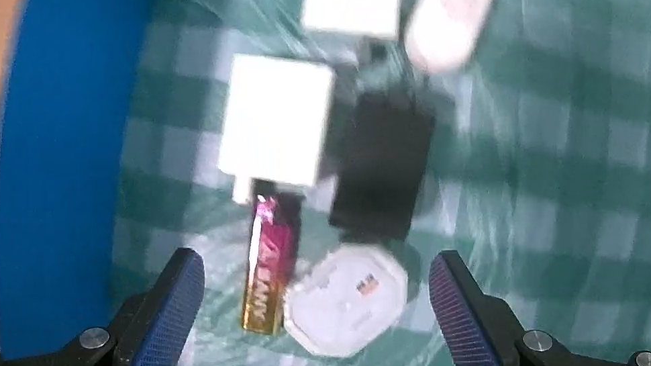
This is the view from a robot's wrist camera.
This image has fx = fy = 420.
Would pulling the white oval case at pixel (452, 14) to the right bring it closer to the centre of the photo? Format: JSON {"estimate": "no"}
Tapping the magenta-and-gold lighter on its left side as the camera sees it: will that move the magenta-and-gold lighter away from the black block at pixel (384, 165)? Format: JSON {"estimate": "no"}
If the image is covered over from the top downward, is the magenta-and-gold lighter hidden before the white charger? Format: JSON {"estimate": "no"}
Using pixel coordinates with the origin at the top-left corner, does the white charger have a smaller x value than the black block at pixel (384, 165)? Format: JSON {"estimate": "yes"}
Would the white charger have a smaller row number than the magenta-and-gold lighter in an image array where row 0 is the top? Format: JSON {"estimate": "yes"}
